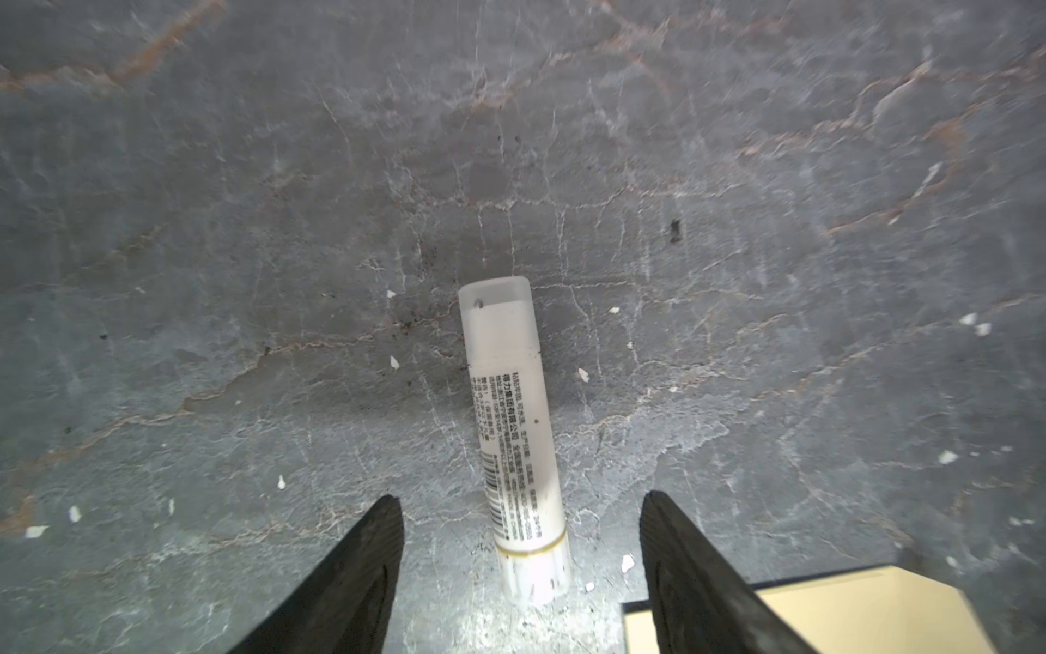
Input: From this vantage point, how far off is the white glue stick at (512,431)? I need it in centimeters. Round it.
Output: 12
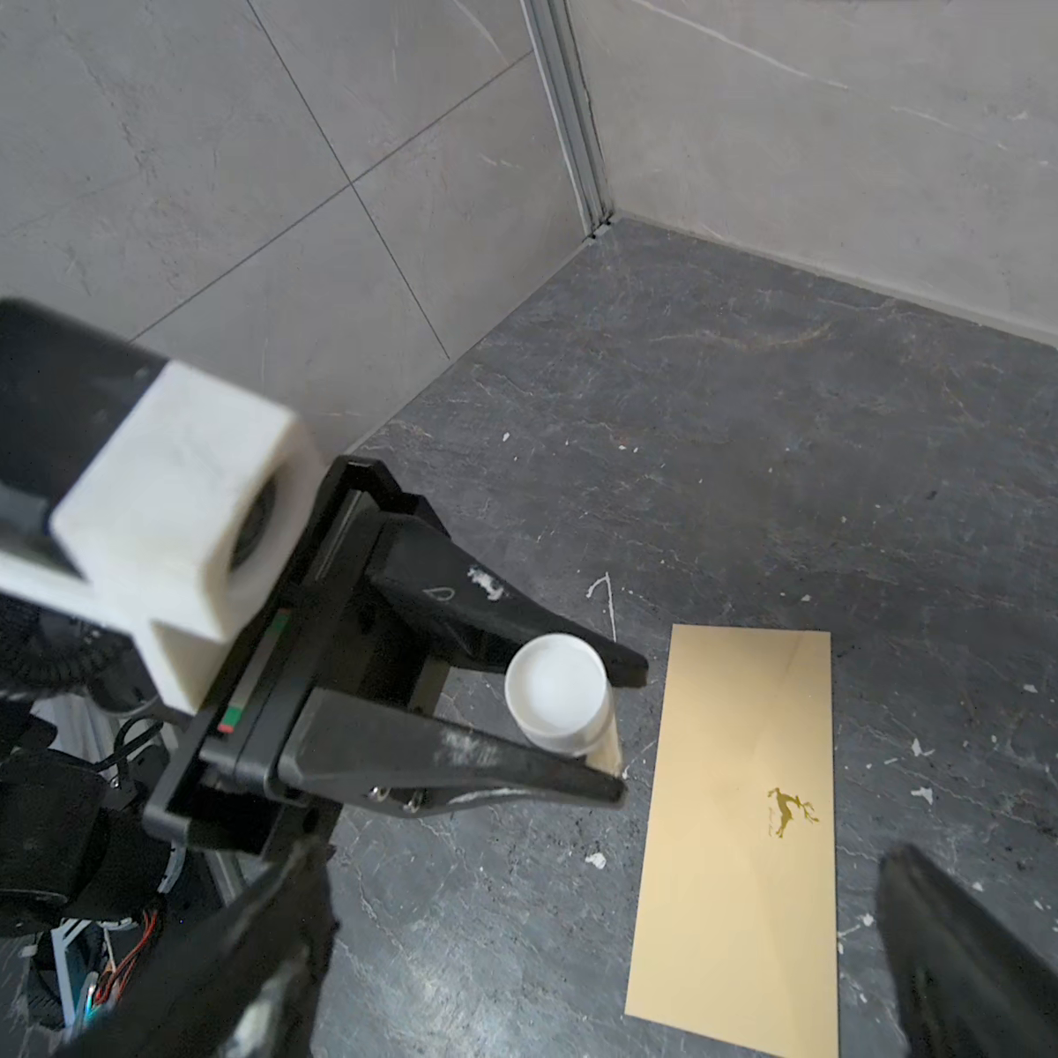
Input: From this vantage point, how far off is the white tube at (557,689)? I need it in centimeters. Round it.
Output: 14
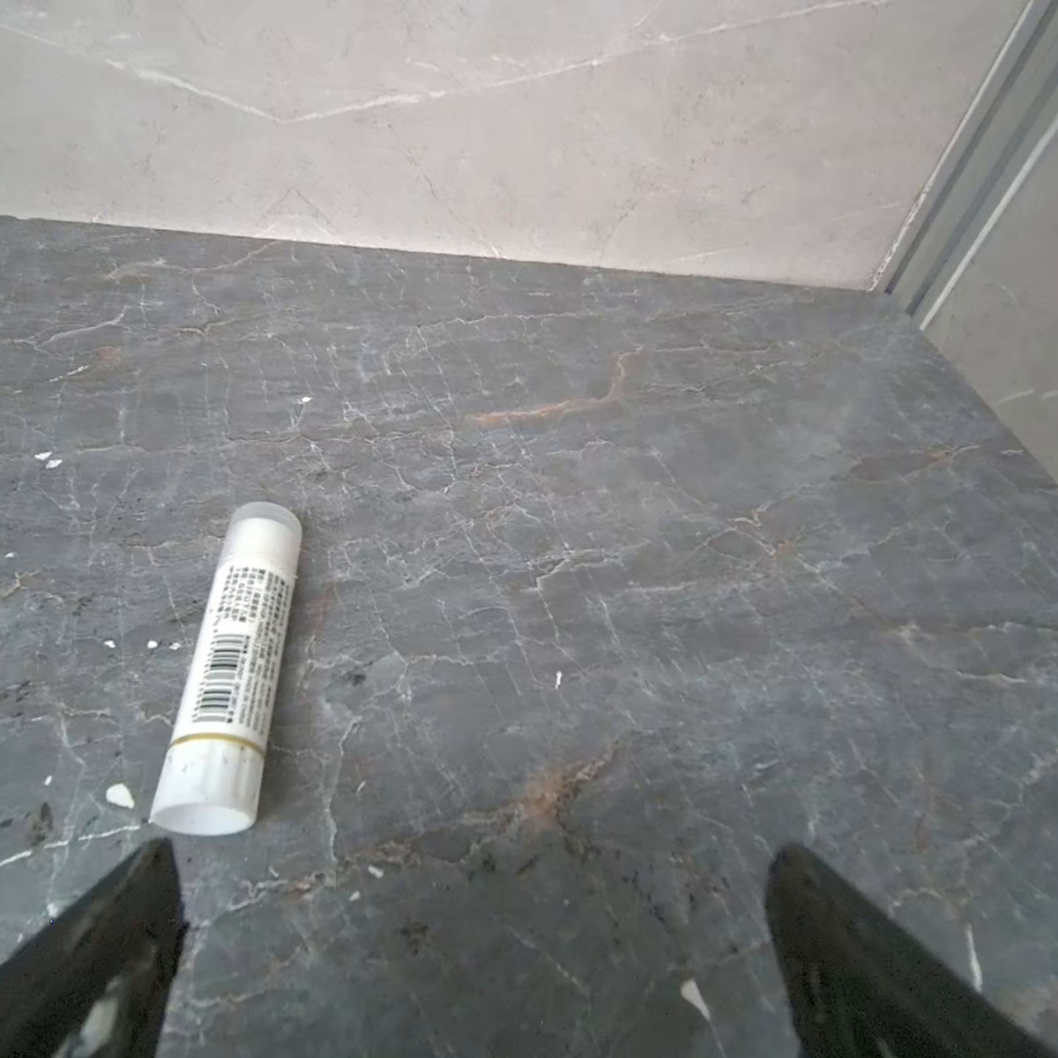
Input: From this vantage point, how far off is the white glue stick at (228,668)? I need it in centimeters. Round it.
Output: 17
